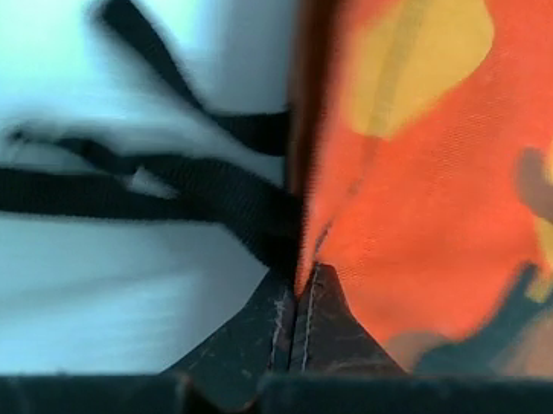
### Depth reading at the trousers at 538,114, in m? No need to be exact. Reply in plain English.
The trousers at 538,114 sits 0.18 m from the camera.

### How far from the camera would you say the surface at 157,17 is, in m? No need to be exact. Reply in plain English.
Relative to the camera, the surface at 157,17 sits at a depth of 0.13 m.

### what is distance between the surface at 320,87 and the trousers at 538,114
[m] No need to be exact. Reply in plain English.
The direct distance between the surface at 320,87 and the trousers at 538,114 works out to 0.08 m.

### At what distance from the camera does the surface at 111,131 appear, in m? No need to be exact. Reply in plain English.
Looking through the camera, the surface at 111,131 is about 0.14 m away.

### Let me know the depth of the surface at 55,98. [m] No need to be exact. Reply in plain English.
The estimated depth of the surface at 55,98 from the camera is 0.13 m.

